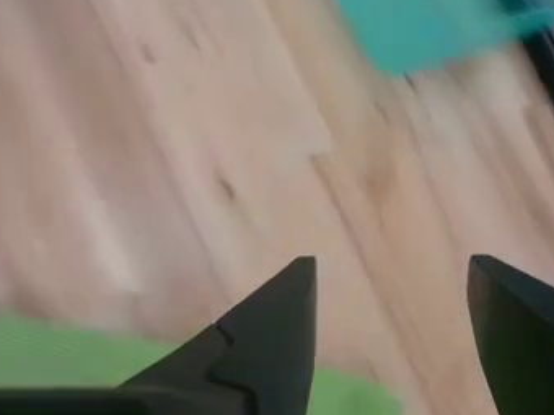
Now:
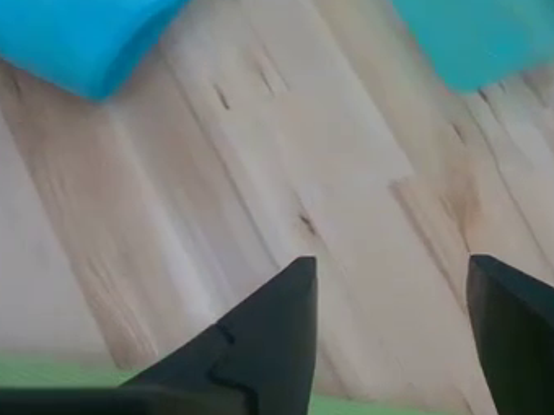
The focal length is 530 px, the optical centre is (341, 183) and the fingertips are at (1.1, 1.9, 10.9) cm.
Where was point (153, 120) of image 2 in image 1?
[73, 67]
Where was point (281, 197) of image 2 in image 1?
[200, 159]
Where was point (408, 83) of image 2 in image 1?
[336, 60]
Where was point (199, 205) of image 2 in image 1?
[114, 158]
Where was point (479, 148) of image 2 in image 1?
[401, 130]
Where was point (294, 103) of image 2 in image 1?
[220, 66]
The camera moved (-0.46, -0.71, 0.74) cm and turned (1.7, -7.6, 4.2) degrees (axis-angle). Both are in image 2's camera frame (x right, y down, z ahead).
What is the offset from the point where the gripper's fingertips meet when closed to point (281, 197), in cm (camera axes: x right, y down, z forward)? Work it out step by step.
In image 1: (200, 159)
Lens distortion: small
Without the rotation = (200, 159) rotated by (-1.7, 7.6, -4.2) degrees = (272, 183)
Disparity in y = 183 - 197 = -14 px
Pixels from centre = 183 - 183 = 0 px
Depth = (focal length · move down - pixels from centre · move ahead) / disparity = (530 · (-0.71) - 0 · 0.74) / (-14) = (-376.3 - 0) / (-14) = -376.3 / (-14) = 26.9 cm
Right of the camera = (x - centre x) · depth / focal length = (281 - 341) · 26.9 / 530 = -3.0 cm
Down from the camera = (y - centre y) · depth / focal length = (197 - 183) · 26.9 / 530 = 0.7 cm
Offset = (right, down, depth) - fingertips = (-3.0, 0.7, 26.9) - (1.1, 1.9, 10.9) = (-4.1, -1.2, 16.0) cm
Would closing now pinch that exact spot? no
